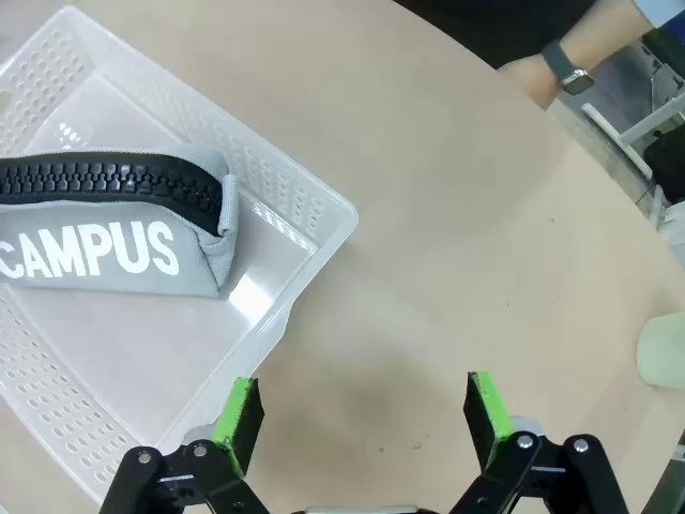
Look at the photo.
Which is nearer to us in this shot, pixel (30, 185) or the pale green cup located at (664, 352)?
(A) pixel (30, 185)
(B) the pale green cup located at (664, 352)
A
Distance of pixel (571, 50) from the lens?
(A) 30.8 centimetres
(B) 15.9 centimetres
A
Please tell me the depth of pixel (303, 414) as seen from the camera.
(A) 4.4 centimetres
(B) 7.7 centimetres
(C) 24.2 centimetres
(D) 13.7 centimetres
C
What's the z-distance of pixel (521, 133) from the camera?
(A) 16.1 centimetres
(B) 30.0 centimetres
B
Is pixel (567, 165) or pixel (459, 460) the nearer one?
(A) pixel (459, 460)
(B) pixel (567, 165)
A
Pixel (644, 420) — depth?
(A) 42.2 centimetres
(B) 66.3 centimetres
(C) 26.8 centimetres
(D) 17.1 centimetres
C
